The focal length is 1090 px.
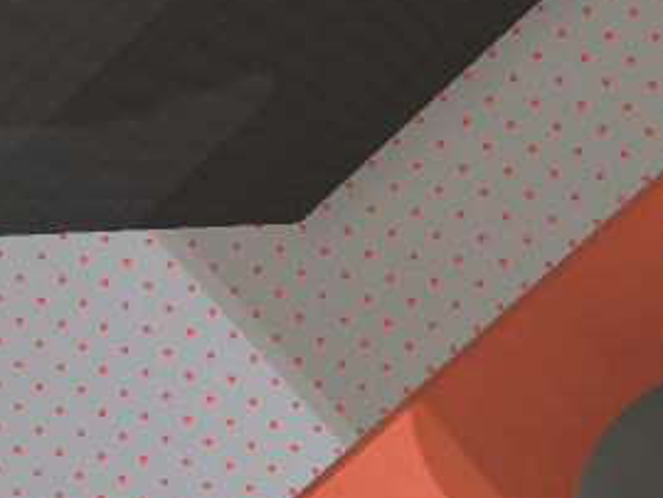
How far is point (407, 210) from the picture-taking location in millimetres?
1018

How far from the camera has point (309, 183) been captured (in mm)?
922

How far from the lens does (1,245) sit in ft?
3.635

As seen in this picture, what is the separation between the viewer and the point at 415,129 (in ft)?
3.326

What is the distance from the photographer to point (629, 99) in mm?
969

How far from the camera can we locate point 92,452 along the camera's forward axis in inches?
43.14
